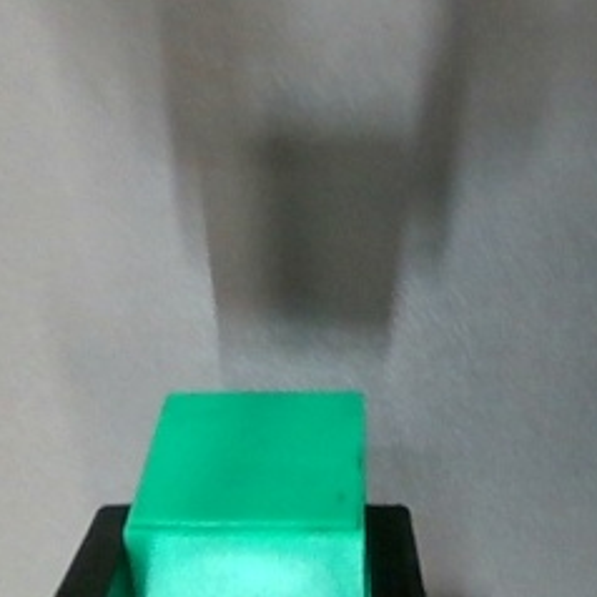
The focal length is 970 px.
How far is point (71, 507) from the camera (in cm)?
23.5
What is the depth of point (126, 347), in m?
0.21
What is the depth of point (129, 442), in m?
0.22
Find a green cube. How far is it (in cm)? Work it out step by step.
Pixel: (247, 525)
Edge pixels: (126, 546), (364, 546)
Size in pixels = 364 - 126 = 238 px
Real size: about 3.5 cm
Depth = focal length * real size / size in pixels = 970 * 3.5 / 238 = 14.3 cm
